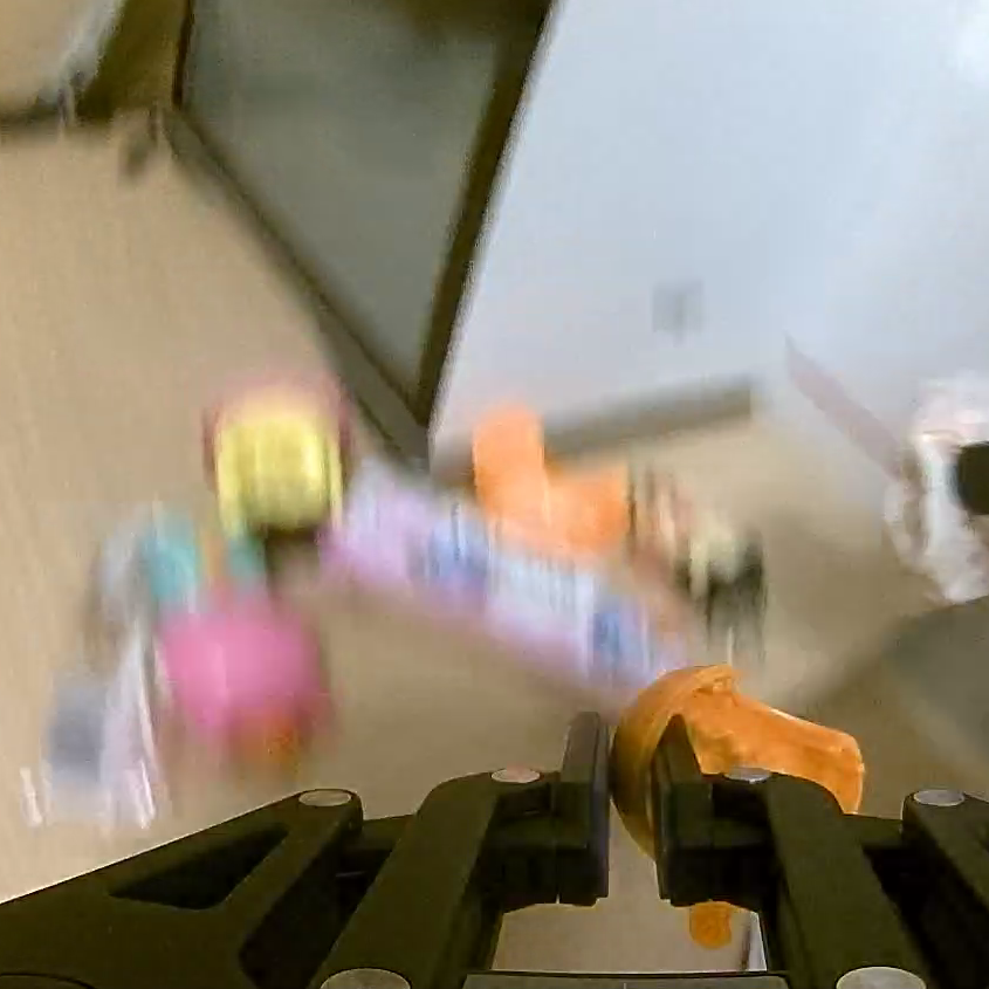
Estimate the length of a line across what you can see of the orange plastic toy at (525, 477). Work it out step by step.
True span ≈ 6.1 cm
Endpoints: (471, 445), (625, 537)
Apparent span = √((625 − 471)² + (537 − 445)²) = 179 px
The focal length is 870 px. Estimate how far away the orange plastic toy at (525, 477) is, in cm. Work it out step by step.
Distance from the camera = focal length × true span ÷ apparent span = 870 × 6.1 ÷ 179 = 29.6 cm
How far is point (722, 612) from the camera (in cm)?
29.2
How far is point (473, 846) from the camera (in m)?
0.08
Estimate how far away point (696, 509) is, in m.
0.32
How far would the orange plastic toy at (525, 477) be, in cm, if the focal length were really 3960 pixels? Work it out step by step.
Distance from the camera = focal length × true span ÷ apparent span = 3960 × 6.1 ÷ 179 = 134.9 cm
